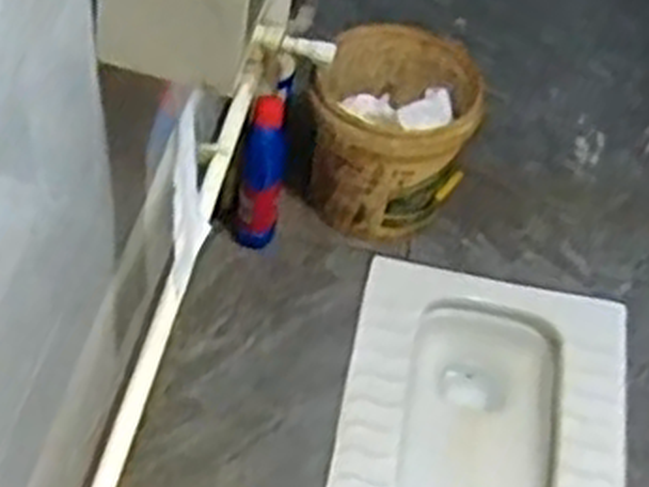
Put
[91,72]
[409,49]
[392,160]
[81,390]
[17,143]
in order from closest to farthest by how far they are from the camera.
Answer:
[17,143] → [91,72] → [81,390] → [392,160] → [409,49]

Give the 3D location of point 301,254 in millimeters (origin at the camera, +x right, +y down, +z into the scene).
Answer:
(-37, 18, 1656)

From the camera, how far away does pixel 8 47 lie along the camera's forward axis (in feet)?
2.18

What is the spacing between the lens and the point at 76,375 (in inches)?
40.16

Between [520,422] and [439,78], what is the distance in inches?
21.83

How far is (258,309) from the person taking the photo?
148.6 cm

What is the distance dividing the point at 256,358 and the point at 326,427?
0.465 feet

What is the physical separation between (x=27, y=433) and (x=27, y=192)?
25.5 cm

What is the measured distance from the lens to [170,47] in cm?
84.6

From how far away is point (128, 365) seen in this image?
1129mm

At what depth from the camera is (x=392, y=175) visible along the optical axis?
1541 mm

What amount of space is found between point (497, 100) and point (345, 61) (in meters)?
0.32

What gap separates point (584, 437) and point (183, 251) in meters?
0.75

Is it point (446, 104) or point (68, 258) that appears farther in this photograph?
point (446, 104)

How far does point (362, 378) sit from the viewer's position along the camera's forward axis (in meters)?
1.57

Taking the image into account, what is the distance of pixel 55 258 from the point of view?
2.736ft

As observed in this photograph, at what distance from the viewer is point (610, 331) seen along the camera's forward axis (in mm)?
1694

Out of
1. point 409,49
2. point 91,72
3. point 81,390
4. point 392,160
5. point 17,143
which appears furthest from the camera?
point 409,49

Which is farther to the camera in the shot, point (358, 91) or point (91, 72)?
point (358, 91)

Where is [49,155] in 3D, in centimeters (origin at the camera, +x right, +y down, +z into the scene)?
(-20.7, -6.7, 77.7)

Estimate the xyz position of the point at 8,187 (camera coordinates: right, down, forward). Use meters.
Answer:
(-0.216, -0.039, 0.701)

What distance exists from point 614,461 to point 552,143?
0.61 metres

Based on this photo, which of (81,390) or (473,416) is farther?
(473,416)
